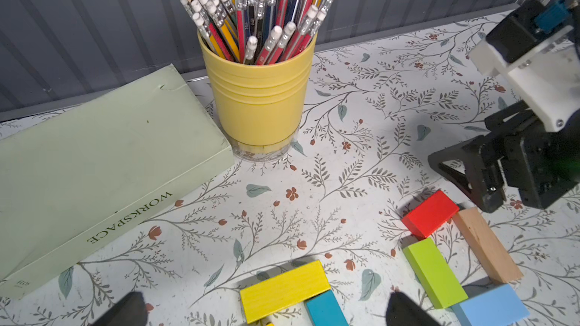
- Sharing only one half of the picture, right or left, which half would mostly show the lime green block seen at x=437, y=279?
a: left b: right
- b
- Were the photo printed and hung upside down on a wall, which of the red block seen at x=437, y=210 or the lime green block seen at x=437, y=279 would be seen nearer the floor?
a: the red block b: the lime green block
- a
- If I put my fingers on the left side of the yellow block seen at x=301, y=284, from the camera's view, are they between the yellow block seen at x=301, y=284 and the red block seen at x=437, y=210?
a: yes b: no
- b
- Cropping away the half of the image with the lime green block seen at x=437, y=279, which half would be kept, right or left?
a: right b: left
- b
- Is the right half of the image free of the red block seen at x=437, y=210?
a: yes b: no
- b
